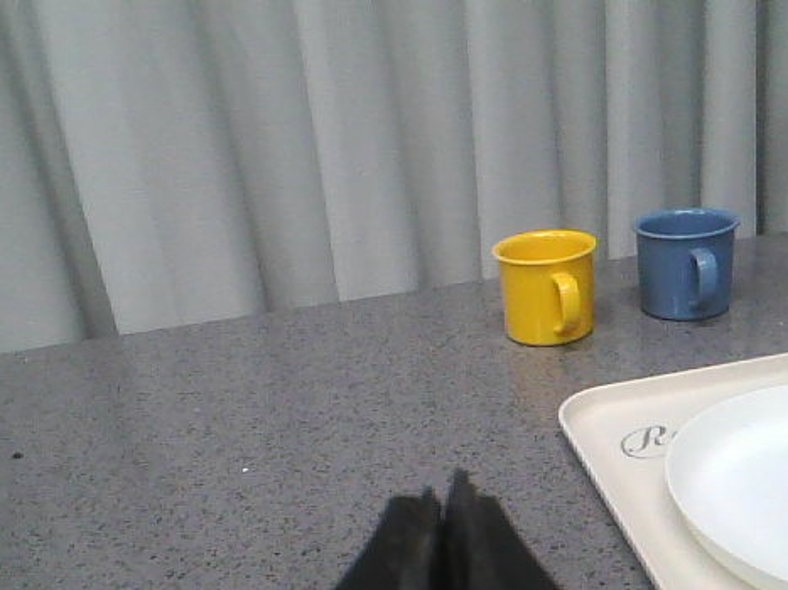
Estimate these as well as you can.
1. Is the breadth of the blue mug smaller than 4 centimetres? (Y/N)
N.
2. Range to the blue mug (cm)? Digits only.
60.5
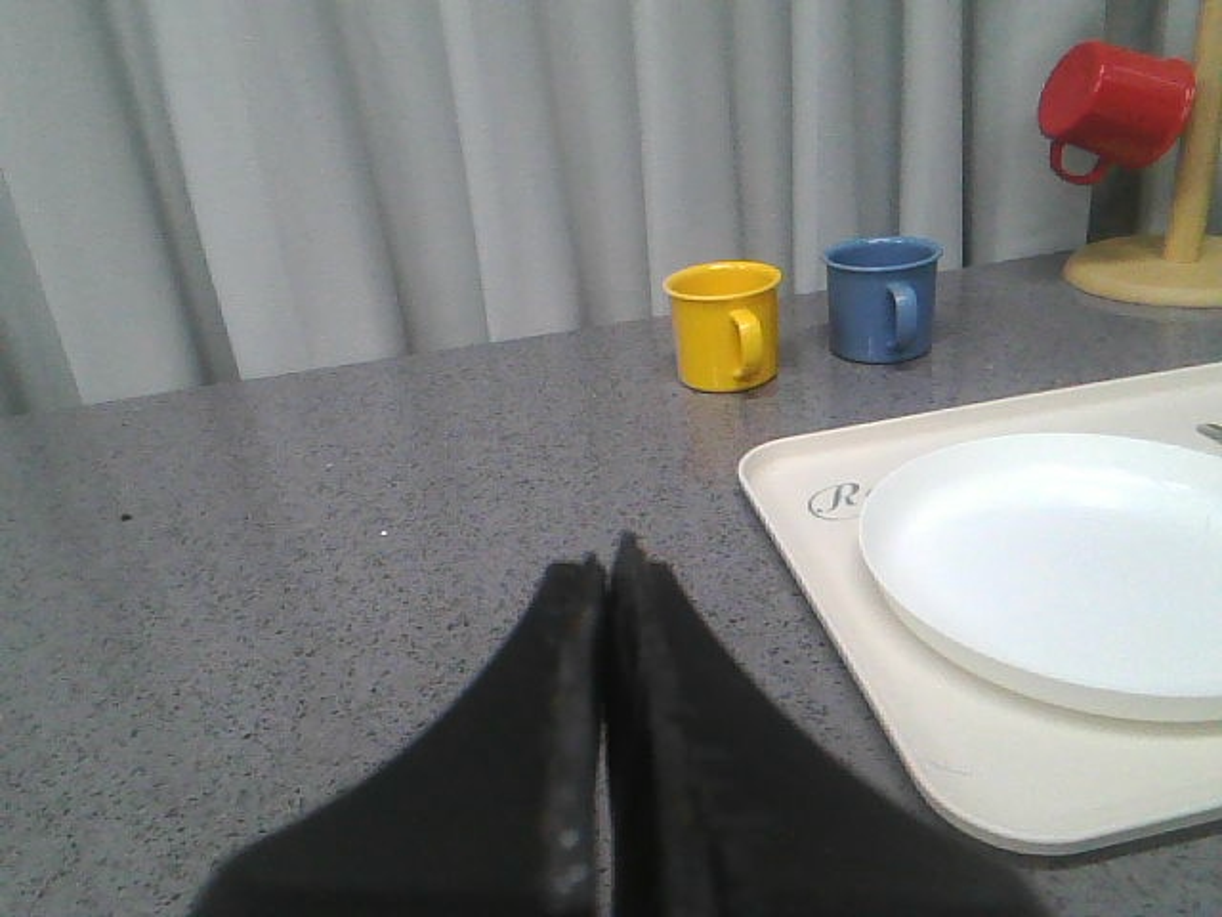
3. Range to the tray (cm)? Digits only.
30.6
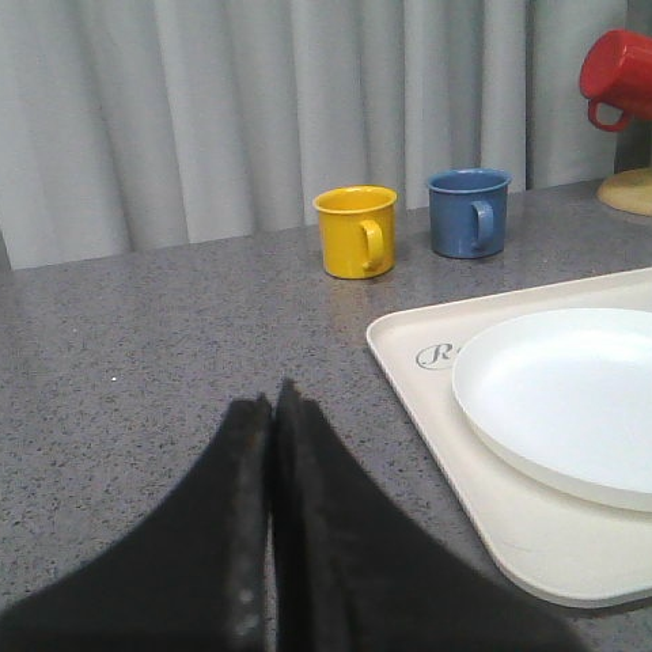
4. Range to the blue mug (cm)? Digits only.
60.6
